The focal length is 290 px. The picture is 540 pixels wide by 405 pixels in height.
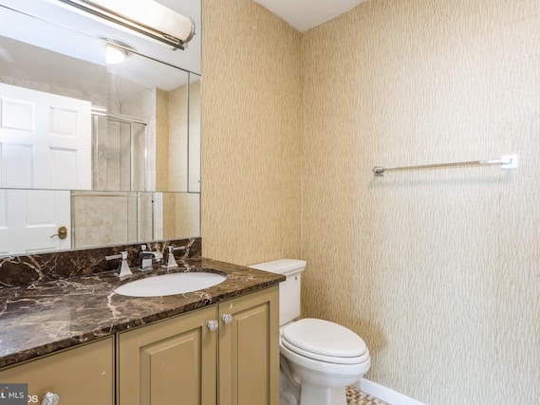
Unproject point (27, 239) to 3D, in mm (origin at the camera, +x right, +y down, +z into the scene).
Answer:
(-872, 132, 1033)

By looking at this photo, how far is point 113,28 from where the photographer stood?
124 cm

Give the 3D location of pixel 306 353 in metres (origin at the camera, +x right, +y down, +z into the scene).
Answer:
(0.17, 0.71, 1.37)

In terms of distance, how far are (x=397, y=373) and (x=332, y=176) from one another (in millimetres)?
1207

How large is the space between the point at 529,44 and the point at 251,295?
5.21 ft

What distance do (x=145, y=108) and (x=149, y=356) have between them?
3.54 ft

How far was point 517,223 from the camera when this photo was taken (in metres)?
1.31

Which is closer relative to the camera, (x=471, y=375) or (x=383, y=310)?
(x=471, y=375)

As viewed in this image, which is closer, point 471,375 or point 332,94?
point 471,375

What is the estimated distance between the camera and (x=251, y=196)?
176cm

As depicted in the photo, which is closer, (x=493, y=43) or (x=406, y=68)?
(x=493, y=43)

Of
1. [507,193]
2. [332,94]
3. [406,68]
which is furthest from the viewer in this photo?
[332,94]

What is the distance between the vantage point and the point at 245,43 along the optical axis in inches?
67.4

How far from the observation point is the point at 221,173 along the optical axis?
1604 mm

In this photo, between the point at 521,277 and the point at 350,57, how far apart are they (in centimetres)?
148

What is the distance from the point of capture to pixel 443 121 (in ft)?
4.95

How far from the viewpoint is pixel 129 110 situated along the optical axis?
4.32ft

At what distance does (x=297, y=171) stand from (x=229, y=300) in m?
1.30

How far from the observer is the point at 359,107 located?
181 cm

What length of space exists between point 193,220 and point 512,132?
1553 mm

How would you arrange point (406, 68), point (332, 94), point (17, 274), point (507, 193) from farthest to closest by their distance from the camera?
point (332, 94) → point (406, 68) → point (507, 193) → point (17, 274)

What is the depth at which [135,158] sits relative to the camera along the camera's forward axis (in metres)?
1.33

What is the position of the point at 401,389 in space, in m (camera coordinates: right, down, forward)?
(0.74, 1.05, 1.65)
